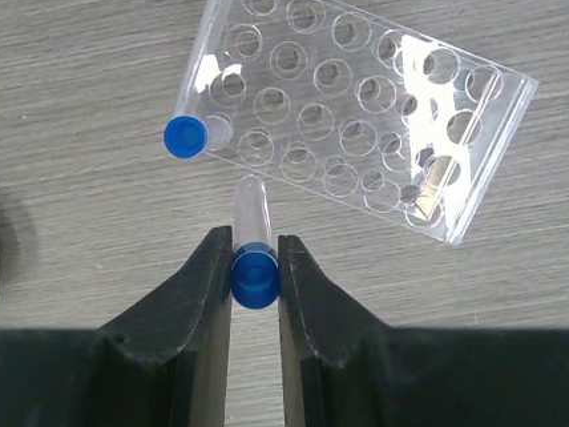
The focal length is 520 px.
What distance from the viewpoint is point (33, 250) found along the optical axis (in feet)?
0.855

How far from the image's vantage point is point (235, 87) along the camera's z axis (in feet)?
0.775

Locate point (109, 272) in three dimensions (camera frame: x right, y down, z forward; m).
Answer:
(-0.090, 0.030, 0.265)

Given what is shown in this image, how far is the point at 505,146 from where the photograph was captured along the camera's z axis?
24.6 cm

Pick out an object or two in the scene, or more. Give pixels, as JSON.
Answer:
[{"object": "clear plastic tube rack", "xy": [355, 112]}]

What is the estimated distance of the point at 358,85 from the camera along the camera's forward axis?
236 millimetres

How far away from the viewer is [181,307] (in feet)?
0.293

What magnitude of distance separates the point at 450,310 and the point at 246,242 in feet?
0.546

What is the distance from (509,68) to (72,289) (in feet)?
0.783

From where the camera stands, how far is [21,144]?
0.243 meters

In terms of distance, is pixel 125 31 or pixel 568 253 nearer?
pixel 125 31

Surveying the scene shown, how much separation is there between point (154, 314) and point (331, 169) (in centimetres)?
17.3

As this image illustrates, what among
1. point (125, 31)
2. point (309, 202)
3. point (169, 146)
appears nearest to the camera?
point (169, 146)

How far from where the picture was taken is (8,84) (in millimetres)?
234

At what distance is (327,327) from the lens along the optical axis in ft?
0.266

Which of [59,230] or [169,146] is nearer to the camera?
[169,146]

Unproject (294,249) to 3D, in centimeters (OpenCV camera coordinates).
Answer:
(0.2, 0.8, 12.6)

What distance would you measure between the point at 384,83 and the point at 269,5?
6.2cm
